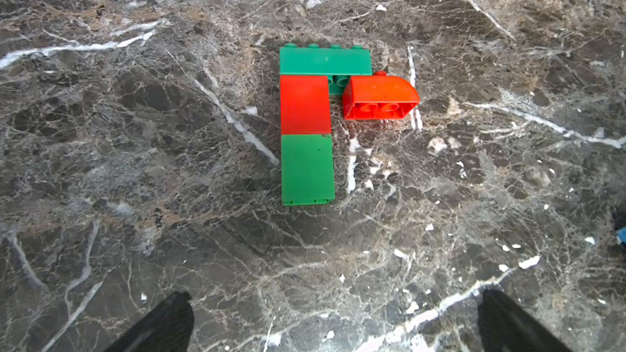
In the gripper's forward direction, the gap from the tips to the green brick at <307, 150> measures 96 mm.
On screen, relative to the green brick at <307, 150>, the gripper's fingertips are lower.
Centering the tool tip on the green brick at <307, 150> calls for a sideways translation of 14 mm left.
